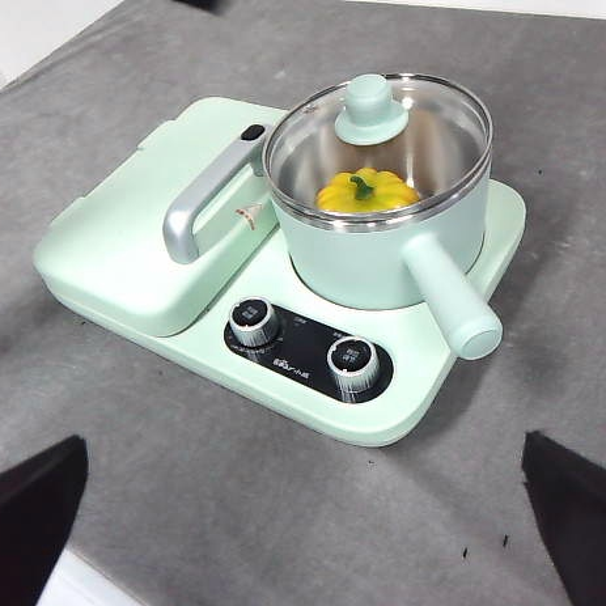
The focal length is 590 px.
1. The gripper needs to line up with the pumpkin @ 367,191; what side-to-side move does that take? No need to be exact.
Right 4 cm
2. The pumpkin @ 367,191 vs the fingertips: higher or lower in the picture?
Higher
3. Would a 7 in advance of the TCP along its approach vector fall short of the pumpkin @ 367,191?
Yes
